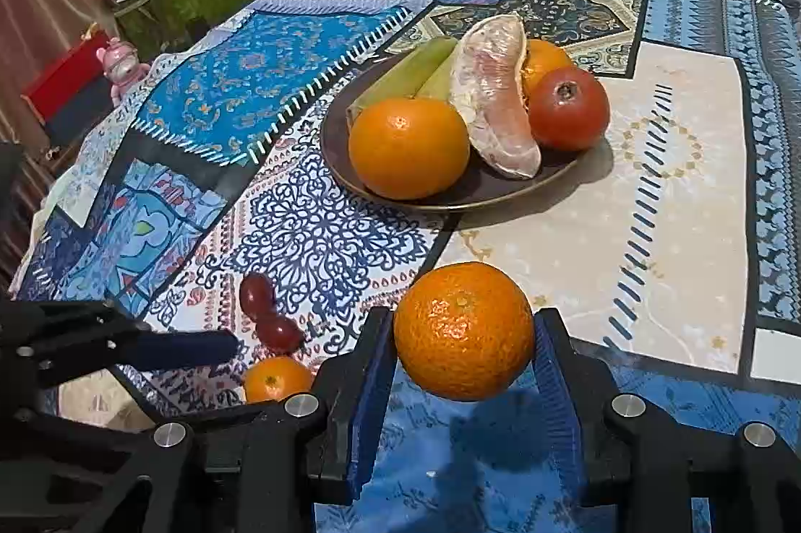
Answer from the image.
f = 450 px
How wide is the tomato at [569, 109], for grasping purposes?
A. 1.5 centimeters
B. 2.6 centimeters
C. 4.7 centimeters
C. 4.7 centimeters
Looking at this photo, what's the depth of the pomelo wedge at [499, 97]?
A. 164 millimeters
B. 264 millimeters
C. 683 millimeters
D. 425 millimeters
B. 264 millimeters
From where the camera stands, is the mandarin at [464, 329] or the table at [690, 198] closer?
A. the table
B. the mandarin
B. the mandarin
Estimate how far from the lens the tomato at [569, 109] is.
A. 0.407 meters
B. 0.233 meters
B. 0.233 meters
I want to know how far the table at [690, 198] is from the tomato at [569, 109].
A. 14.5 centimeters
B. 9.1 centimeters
B. 9.1 centimeters
